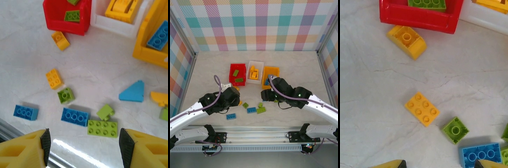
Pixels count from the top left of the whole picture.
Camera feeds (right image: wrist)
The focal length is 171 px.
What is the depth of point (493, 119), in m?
0.304
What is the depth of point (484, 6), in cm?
28.0
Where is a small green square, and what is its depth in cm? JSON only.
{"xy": [455, 130], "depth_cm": 26.9}
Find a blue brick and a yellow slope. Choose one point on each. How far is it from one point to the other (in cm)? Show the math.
Blue brick: pixel (480, 155), depth ≈ 27.3 cm
Yellow slope: pixel (407, 40), depth ≈ 26.9 cm
Difference across the image ≈ 21.7 cm
Depth difference = 27.3 - 26.9 = 0.4 cm
Total distance = √(difference across the image² + depth difference²) = √(21.7² + 0.4²) = 21.7 cm
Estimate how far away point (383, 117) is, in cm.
26.5
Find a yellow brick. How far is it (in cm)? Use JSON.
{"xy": [422, 108], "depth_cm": 26.1}
